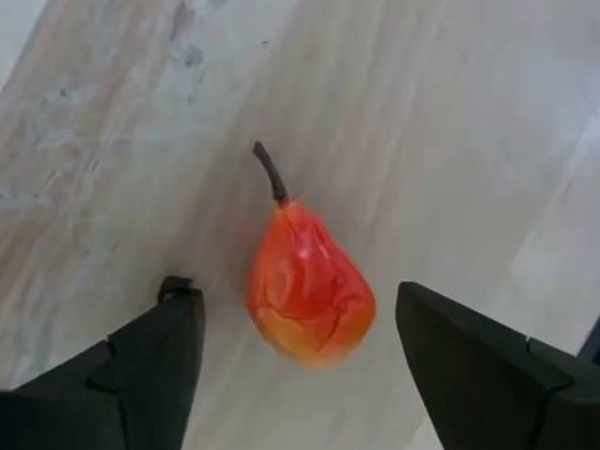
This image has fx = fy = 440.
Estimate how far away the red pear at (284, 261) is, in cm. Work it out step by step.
True span ≈ 2.1 cm
Edge pixels: (246, 291), (325, 229)
Span in the image = √((325 - 246)² + (291 - 229)²) = 100 px
Distance = focal length · true span / span in the image = 440 · 2.1 / 100 = 9.2 cm
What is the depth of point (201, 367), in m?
0.106
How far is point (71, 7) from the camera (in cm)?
8.5
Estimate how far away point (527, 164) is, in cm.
11.7
